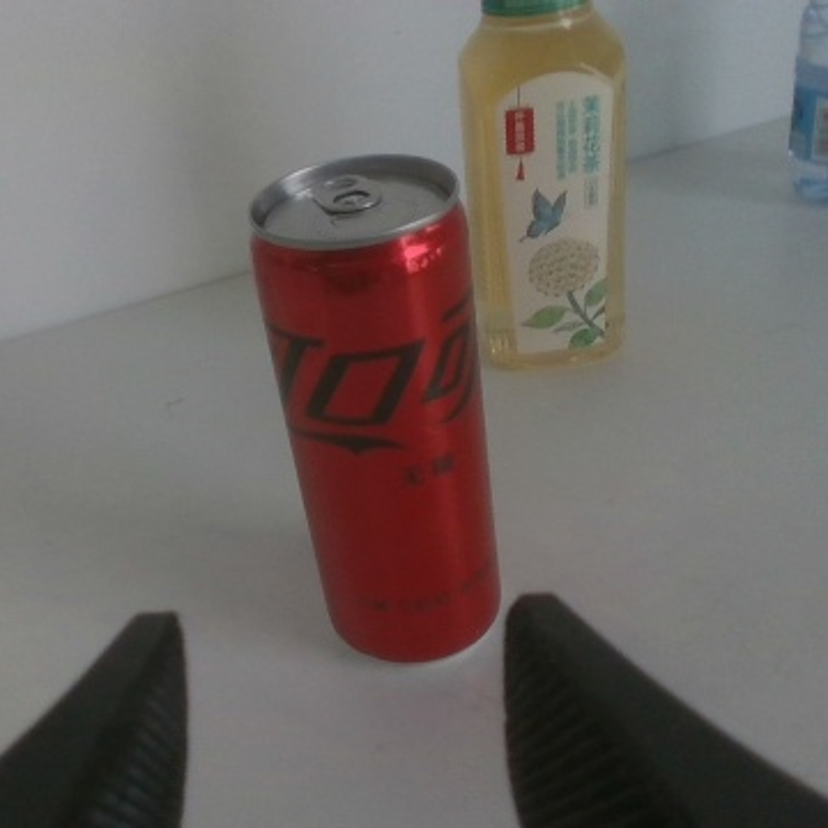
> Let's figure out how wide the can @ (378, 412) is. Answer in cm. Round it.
5
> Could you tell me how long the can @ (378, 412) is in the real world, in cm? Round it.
15
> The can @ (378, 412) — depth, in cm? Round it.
26
